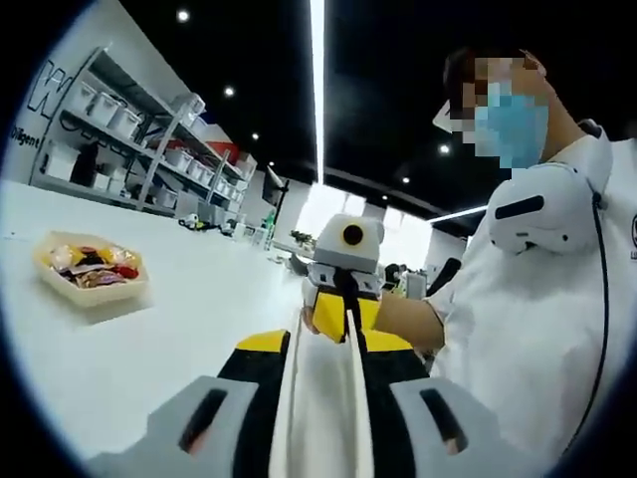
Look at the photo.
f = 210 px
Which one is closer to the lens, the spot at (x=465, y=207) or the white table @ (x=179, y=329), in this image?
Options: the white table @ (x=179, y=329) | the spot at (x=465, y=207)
the white table @ (x=179, y=329)
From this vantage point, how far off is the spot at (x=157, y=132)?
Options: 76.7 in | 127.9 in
76.7 in
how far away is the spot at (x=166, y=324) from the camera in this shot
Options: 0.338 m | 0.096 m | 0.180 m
0.180 m
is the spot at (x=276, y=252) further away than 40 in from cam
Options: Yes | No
Yes
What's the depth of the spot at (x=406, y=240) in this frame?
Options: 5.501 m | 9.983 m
5.501 m
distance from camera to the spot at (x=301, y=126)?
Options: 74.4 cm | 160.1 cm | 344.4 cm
344.4 cm
